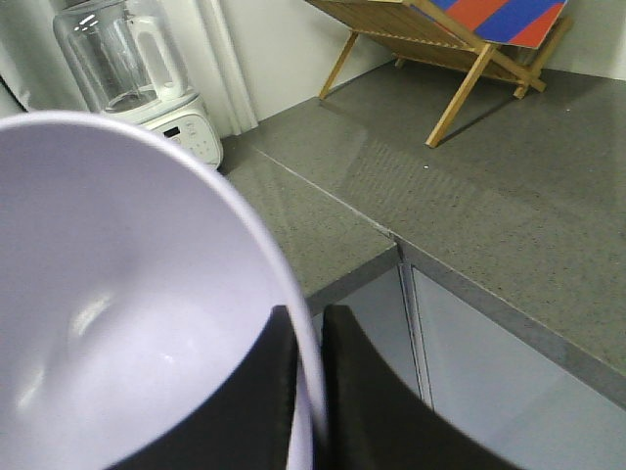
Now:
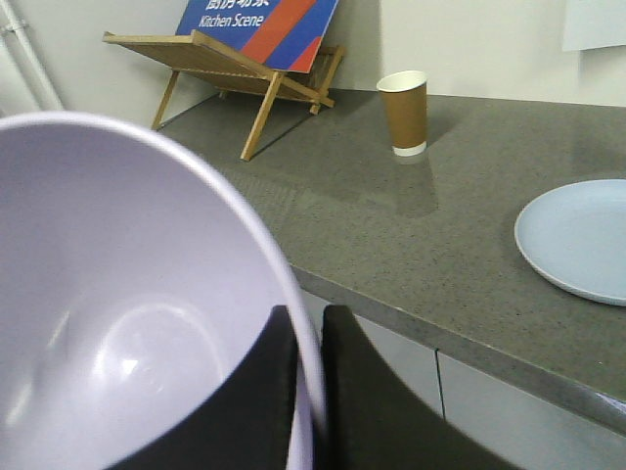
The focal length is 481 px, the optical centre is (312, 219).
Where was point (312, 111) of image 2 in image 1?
[517, 94]
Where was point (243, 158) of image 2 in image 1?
[428, 143]
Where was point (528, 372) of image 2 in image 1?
out of view
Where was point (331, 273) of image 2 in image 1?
[564, 327]
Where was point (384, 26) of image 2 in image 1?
out of view
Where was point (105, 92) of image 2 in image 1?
[279, 51]
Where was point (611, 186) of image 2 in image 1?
out of view
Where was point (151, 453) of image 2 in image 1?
on the gripper
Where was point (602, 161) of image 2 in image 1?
out of view
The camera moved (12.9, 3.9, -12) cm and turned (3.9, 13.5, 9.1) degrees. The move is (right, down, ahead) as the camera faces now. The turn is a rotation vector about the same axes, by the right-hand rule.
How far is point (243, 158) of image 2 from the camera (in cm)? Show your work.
Match in image 1: (428, 143)
Lens distortion: small
Corrected for the turn = (428, 143) rotated by (-3.9, -13.5, -9.1) degrees = (302, 170)
Disparity in x = 302 − 243 = 59 px
Pixels from centre = 302 − 312 = -10 px
Depth = (focal length × move right − pixels from centre × move ahead) / disparity = (481 × 12.9 − (-10) × (-12)) / 59 = (6204.9 − 120) / 59 = 6084.9 / 59 = 103.1 cm
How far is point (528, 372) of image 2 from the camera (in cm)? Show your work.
Match in image 1: out of view, so can't triangulate
Depth ≈ 49.1 cm
